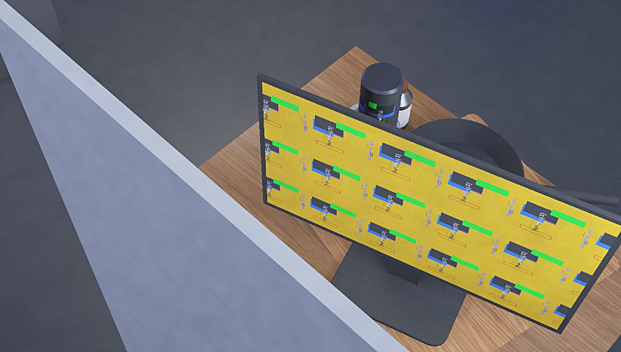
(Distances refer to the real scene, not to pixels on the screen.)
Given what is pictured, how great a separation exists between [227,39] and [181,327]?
4.932 feet

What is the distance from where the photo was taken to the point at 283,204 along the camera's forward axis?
1.397m

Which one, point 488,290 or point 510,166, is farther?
point 510,166

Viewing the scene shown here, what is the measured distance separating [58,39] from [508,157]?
5.222 ft

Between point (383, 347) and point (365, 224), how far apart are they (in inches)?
23.69

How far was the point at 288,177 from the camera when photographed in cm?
132.3

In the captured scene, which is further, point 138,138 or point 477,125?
point 477,125

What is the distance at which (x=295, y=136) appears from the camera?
122.3 cm

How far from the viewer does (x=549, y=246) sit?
1134mm

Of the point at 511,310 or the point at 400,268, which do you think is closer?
the point at 511,310

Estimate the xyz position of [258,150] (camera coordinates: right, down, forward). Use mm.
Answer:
(-102, -49, 1585)

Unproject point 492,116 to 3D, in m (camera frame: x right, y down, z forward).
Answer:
(0.547, -0.177, 2.440)

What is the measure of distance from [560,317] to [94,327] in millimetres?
1218

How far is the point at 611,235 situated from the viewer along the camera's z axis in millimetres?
1055

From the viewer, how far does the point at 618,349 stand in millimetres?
2024

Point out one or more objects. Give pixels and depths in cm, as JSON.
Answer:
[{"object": "can", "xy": [381, 92], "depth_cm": 122.9}]

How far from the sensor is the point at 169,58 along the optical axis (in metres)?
2.550

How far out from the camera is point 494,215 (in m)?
1.140
